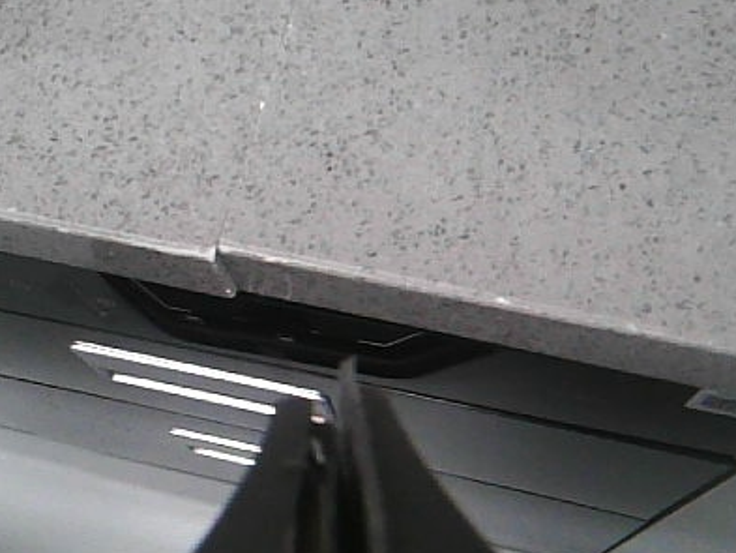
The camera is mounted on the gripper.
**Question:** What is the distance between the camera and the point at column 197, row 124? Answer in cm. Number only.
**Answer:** 32.8

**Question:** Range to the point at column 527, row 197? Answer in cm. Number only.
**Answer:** 31.0

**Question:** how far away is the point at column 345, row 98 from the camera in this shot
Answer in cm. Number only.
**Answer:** 32.8

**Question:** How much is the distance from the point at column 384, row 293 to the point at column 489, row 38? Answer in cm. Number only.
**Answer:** 10.3

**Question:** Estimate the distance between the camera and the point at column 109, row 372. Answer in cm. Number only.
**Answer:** 65.4

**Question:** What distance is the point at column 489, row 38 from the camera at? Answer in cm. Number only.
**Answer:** 33.4

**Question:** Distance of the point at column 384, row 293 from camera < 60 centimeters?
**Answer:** Yep.

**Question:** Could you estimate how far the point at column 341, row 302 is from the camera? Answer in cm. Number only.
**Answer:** 32.4

